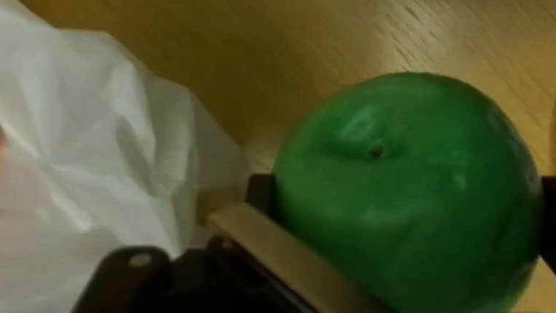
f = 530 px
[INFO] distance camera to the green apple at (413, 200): 12.4 centimeters.
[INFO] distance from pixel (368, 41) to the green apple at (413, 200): 13.9 centimeters.
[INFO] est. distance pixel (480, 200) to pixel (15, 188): 20.1 centimeters.
